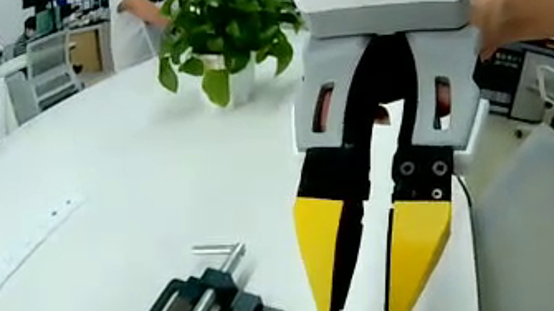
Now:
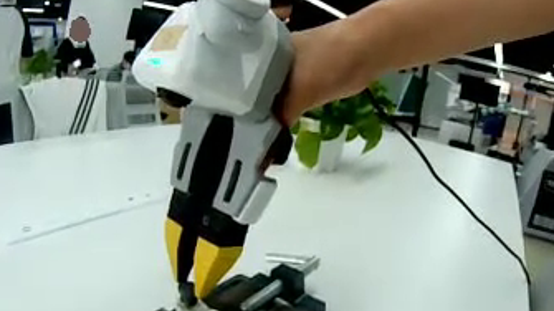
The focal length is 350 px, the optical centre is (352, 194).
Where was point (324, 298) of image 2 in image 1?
[260, 281]
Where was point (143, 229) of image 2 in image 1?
[73, 248]
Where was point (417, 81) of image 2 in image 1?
out of view
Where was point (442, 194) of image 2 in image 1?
hidden
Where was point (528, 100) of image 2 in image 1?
out of view
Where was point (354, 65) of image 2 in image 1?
moved
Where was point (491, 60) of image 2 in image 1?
out of view
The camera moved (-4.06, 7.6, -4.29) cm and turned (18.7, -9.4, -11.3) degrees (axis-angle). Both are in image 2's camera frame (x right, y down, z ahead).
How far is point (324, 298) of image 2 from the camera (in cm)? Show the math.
Match in image 1: (260, 281)
Lens distortion: small
With the camera's turn undone = (260, 281) rotated by (-18.7, 9.4, 11.3) degrees = (282, 394)
Parallax in y = 394 − 298 = 96 px
Pixels from centre = 394 − 194 = 200 px
Depth = (focal length × move down − pixels from centre × move ahead) / parallax = (350 × 7.6 − 200 × (-4.29)) / 96 = (2660 − (-858)) / 96 = 3518 / 96 = 36.6 cm
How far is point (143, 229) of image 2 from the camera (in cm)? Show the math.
Match in image 1: (73, 248)
Lens distortion: too large to triangulate
Depth by eye ≈ 42.4 cm
